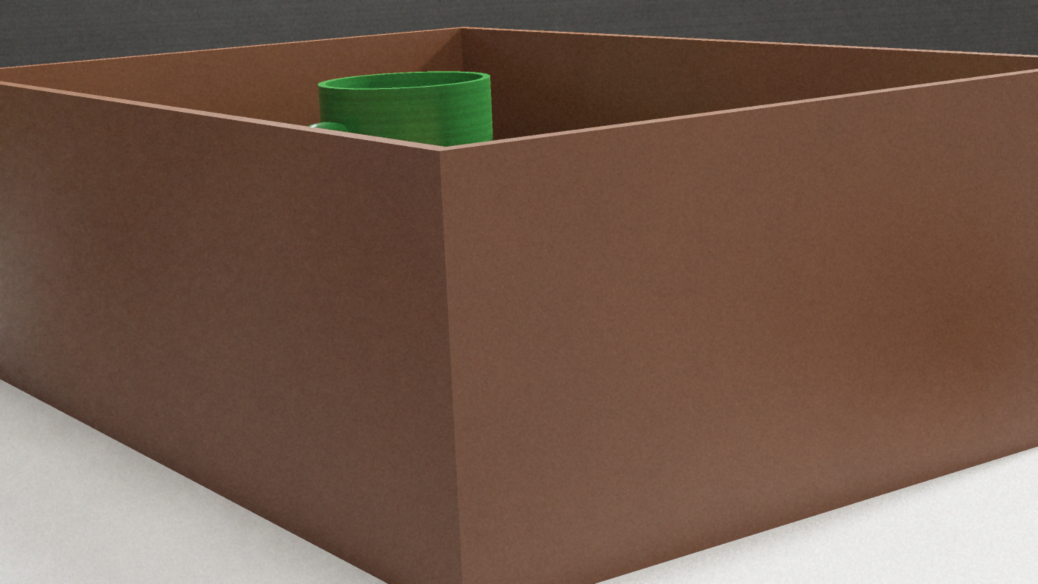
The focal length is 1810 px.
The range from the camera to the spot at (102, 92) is 77 cm.
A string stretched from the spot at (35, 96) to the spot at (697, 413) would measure 29 cm.
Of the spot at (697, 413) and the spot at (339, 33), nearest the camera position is the spot at (697, 413).
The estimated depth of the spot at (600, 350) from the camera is 47 cm.
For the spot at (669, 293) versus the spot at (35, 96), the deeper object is the spot at (35, 96).
